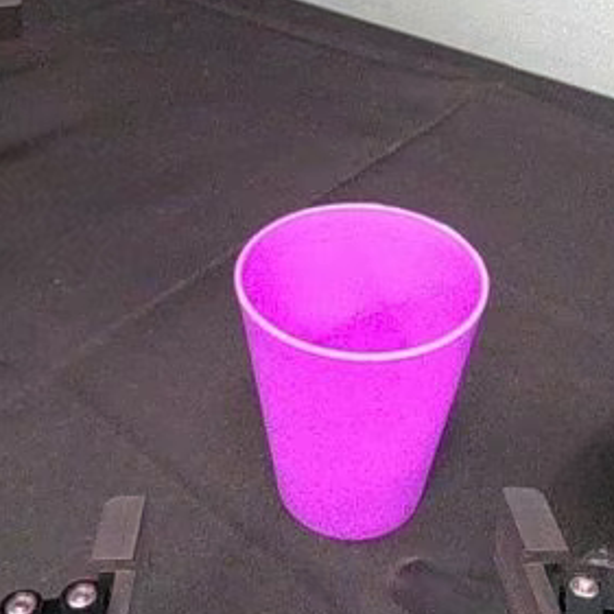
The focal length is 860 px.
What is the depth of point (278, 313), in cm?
24.8
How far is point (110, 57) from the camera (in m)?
0.53
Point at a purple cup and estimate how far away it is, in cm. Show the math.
Position in the image: (363, 296)
Edge pixels: (286, 506), (387, 205)
Size in pixels = √((387 − 286)² + (506 − 205)²) = 317 px
Physical size ≈ 9.2 cm
Depth = focal length × physical size ÷ size in pixels = 860 × 9.2 ÷ 317 = 25.0 cm
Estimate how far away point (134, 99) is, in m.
0.48
